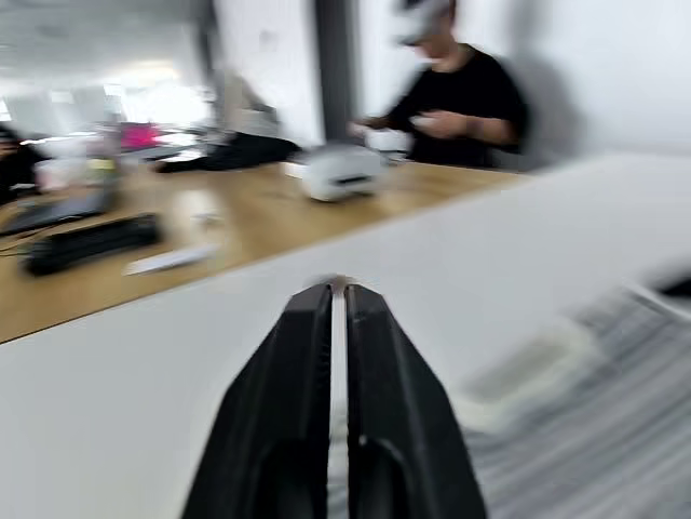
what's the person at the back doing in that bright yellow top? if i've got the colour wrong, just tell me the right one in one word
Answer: black
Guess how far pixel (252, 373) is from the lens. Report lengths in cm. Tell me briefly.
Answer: Somewhere near 6.1 cm.
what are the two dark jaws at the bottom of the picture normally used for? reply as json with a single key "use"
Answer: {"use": "gripping and holding objects"}
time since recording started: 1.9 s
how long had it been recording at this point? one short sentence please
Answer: it had been recording for 1.9 s.
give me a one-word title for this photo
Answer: workspace
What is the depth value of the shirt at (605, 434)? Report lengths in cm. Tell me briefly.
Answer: Around 18.0 cm.
